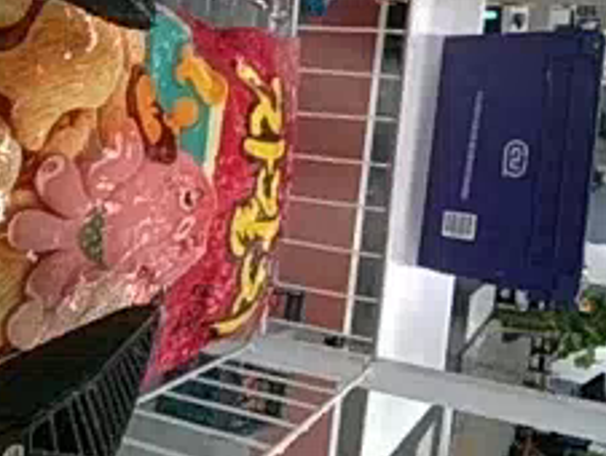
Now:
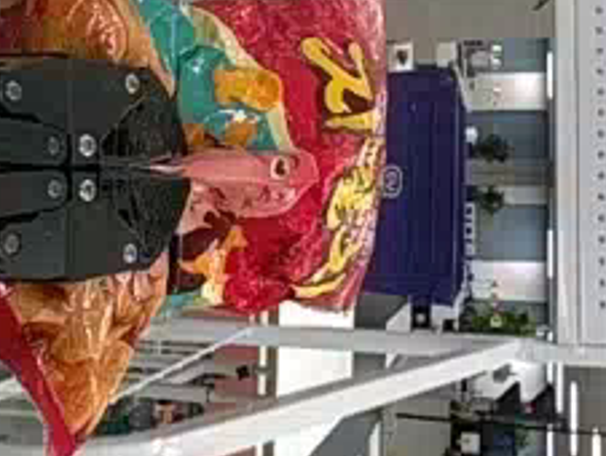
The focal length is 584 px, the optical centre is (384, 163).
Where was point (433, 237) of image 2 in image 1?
[559, 226]
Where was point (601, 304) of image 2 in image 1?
out of view
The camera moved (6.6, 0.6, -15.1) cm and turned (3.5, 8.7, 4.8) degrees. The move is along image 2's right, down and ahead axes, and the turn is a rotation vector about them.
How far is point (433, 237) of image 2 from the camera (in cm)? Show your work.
Same point in image 1: (559, 226)
Lens distortion: small
Corrected for the turn = (559, 226) rotated by (-3.5, -8.7, -4.8) degrees = (473, 249)
Disparity in x = 473 - 433 = 40 px
Pixels from centre = 473 - 384 = 89 px
Depth = (focal length * move right - pixels from centre * move ahead) / disparity = (584 * 6.6 - 89 * (-15.1)) / 40 = (3854.4 - (-1343.9)) / 40 = 5198.3 / 40 = 130.0 cm
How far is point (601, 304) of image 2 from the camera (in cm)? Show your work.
Same point in image 1: out of view, so can't triangulate
Depth by eye ≈ 43.8 cm
